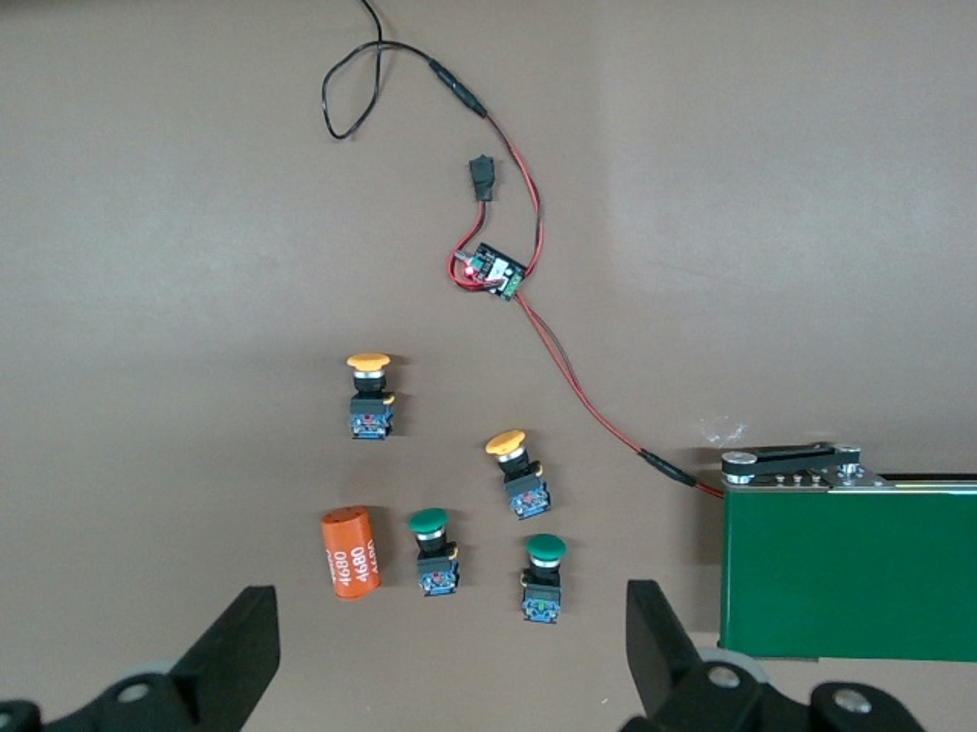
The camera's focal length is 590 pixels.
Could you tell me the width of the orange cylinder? 1.8 in
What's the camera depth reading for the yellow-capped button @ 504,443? 21.6 in
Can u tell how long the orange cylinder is 3.4 in
